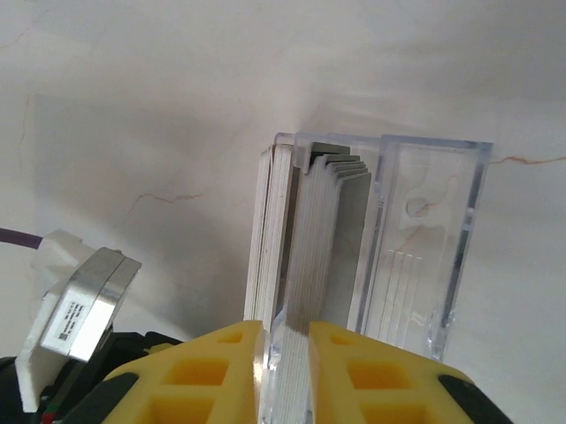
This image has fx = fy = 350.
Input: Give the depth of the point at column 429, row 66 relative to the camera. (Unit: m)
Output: Roughly 0.16 metres from the viewpoint.
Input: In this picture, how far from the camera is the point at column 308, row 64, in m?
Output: It's roughly 0.19 metres from the lens.
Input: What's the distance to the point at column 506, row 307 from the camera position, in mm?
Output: The camera is 155 millimetres from the point at column 506, row 307.
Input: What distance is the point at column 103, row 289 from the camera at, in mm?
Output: Its depth is about 160 millimetres.
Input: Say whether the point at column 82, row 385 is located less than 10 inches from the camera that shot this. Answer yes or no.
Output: yes
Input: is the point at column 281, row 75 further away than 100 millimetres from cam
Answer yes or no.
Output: yes
